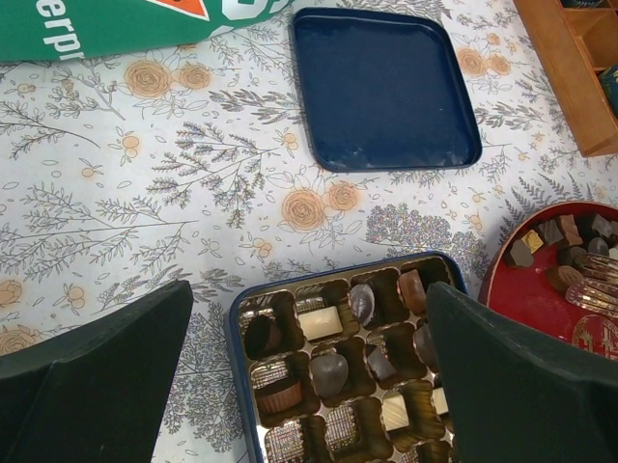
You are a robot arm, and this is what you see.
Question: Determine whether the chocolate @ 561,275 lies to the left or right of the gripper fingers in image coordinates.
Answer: right

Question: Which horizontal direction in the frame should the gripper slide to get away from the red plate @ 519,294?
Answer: left

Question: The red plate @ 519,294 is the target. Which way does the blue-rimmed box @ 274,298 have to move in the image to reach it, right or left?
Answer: right

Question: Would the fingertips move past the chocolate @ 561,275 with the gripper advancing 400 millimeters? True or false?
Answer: true

